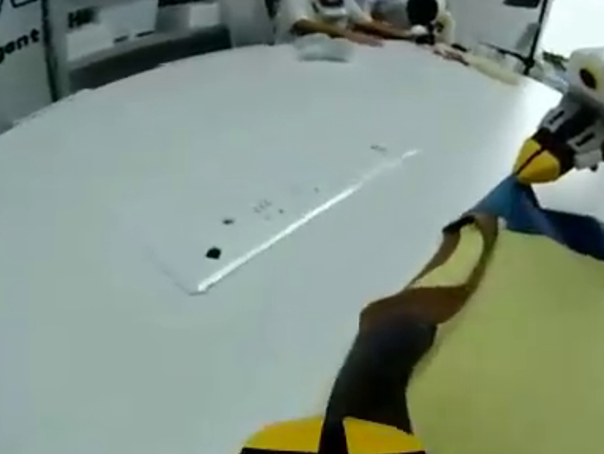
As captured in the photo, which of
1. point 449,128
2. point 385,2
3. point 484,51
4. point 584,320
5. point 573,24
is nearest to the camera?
point 584,320

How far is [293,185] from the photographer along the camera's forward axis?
0.288 metres

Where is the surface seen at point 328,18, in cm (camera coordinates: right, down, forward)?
(9.5, -102.1, 140.5)

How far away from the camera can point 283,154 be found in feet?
1.089

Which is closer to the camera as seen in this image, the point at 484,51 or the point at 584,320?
the point at 584,320

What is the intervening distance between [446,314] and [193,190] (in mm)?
218

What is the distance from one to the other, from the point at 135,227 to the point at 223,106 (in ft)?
0.849

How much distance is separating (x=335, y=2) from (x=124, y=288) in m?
1.694

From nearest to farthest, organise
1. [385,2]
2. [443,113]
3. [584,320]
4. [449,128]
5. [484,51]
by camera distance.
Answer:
[584,320] < [449,128] < [443,113] < [484,51] < [385,2]

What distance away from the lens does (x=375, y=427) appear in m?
0.087

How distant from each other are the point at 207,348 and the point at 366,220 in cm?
15.2

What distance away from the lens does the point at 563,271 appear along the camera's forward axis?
0.673 ft

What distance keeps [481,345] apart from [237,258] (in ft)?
0.523

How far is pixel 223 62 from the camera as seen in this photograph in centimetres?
67.2

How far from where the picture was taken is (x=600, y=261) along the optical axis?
215 mm

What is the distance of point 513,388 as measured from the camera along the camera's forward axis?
0.135 meters

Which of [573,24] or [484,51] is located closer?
[484,51]

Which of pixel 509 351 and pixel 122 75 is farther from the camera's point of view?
pixel 122 75

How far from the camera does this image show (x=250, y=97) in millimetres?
474

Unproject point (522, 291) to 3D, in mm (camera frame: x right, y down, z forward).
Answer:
(149, 41, 189)

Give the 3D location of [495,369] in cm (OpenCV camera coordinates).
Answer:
(10.2, 7.4, 14.4)

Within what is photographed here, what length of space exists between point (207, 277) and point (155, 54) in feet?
6.747

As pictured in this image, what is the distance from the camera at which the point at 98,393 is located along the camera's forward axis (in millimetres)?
137
